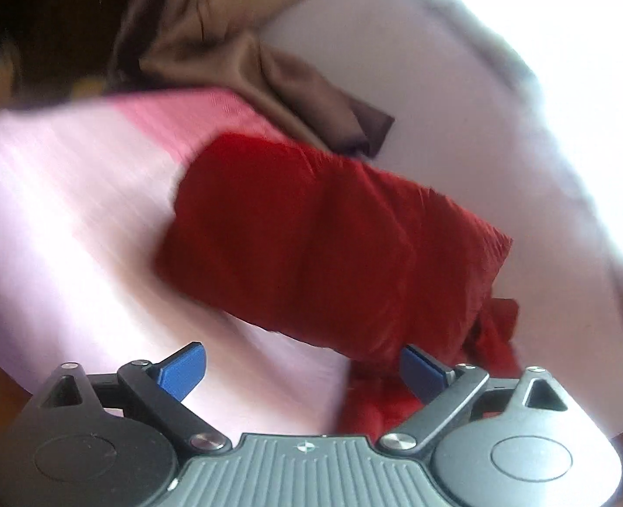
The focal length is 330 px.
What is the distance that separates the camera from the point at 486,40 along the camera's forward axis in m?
0.48

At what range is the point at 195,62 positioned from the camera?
476mm

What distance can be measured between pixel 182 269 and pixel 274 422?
0.12 metres

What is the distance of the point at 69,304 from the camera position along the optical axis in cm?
14.7

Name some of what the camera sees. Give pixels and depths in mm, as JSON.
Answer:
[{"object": "pink striped sheet", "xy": [61, 222], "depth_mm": 165}, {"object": "brown cloth", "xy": [291, 83], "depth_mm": 518}]

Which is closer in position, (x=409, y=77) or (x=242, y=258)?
(x=242, y=258)

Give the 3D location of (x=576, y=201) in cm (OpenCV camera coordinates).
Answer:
(58.6, -13.0, 54.3)

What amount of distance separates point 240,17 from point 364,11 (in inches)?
9.88

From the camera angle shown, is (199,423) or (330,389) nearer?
(199,423)

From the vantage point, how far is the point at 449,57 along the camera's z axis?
0.53m

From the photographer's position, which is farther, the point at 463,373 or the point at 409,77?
the point at 409,77

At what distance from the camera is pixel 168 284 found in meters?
0.20

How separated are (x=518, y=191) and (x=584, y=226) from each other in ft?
0.64

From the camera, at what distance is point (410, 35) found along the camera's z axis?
53.7cm

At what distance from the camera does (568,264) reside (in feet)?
1.98

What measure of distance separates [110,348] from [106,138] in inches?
7.26

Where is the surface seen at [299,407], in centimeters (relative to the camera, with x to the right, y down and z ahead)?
(-0.8, 10.7, 21.1)

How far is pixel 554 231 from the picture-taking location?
0.59 m
